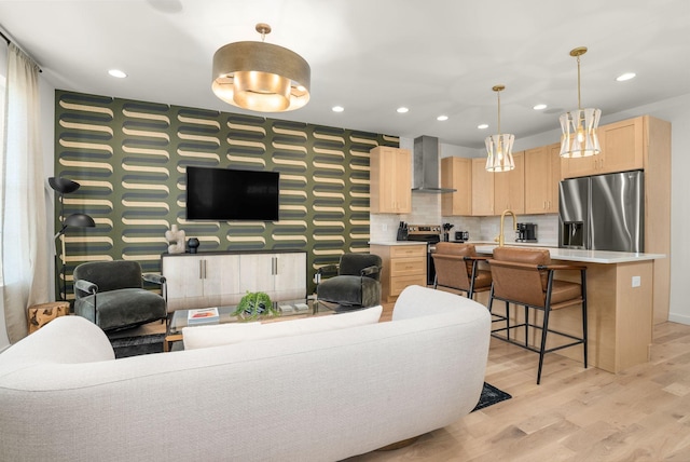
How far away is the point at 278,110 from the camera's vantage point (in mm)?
2447

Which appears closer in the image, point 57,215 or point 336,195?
point 57,215

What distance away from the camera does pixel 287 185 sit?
16.1ft

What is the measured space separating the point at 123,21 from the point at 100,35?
360 mm

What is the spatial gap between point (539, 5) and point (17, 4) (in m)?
3.71

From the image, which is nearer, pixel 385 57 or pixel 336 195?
pixel 385 57

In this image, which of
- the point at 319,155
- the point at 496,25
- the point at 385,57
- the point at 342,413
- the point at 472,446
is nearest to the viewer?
the point at 342,413

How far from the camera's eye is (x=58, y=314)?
3012 millimetres

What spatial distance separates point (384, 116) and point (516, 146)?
285 centimetres

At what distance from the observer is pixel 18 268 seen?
2.95 m

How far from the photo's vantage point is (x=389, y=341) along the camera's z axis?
123 centimetres

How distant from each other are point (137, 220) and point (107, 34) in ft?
7.21

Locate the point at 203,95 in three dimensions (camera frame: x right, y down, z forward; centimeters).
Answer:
(-171, -163, 397)

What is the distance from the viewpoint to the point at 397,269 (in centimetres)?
489

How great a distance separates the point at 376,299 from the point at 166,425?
329 cm

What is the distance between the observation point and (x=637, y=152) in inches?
151

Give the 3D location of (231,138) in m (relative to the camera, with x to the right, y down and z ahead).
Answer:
(-1.59, -1.29, 4.61)

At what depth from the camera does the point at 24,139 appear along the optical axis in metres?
3.01

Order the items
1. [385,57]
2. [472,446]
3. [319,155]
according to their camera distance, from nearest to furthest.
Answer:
[472,446] → [385,57] → [319,155]

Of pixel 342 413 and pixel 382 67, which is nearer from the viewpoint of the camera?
pixel 342 413

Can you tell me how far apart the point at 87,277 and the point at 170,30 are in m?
2.46

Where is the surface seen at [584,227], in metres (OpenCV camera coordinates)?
(3.13, -0.05, 4.30)

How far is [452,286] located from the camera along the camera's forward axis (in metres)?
3.12
